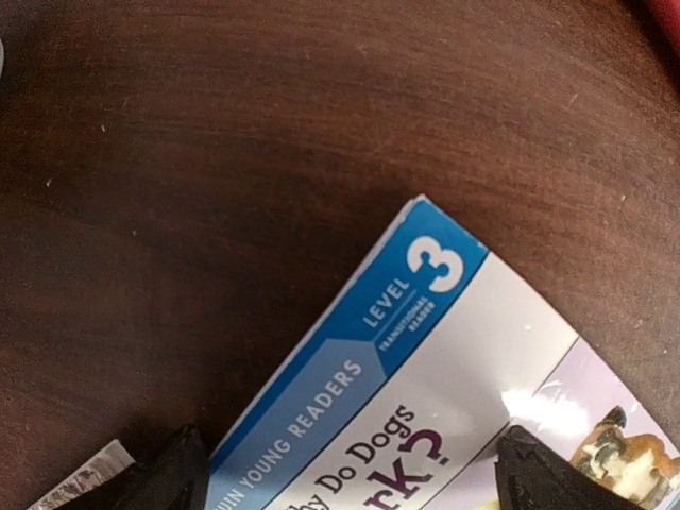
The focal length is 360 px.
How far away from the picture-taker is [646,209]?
0.347 ft

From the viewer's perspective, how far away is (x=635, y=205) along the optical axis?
105 millimetres

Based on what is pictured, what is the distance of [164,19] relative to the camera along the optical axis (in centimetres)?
8.5

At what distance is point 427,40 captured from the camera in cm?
9.3

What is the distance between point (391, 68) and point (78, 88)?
3.98 inches

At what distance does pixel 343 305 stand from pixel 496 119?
0.238 ft

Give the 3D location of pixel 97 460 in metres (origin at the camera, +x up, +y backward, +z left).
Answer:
(-0.066, -0.089, 0.086)

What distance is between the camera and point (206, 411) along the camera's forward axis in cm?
9.6

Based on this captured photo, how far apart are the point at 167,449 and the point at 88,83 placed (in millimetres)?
112

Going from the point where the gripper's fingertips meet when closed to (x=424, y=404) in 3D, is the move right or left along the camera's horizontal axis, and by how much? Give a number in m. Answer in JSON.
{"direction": "right", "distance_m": 0.019}

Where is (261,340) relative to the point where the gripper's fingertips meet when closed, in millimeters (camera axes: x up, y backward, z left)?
(32, -3, 25)

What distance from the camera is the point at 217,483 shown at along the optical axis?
0.091 meters

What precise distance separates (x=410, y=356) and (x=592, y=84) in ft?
0.384

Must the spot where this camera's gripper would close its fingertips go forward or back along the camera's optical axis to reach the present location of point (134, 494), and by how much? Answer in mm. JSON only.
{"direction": "back", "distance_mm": 37}

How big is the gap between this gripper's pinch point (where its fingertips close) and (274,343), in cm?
3.8

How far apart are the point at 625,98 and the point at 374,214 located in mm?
115

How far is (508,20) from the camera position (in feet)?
0.310

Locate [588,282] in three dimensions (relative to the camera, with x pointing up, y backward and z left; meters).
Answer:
(-0.006, -0.105, -0.083)

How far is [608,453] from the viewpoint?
0.321 feet

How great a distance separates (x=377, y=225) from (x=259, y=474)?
8.0 centimetres

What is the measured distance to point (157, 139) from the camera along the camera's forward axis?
0.291 feet

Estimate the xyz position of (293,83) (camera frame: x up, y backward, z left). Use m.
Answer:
(0.051, -0.091, 0.015)
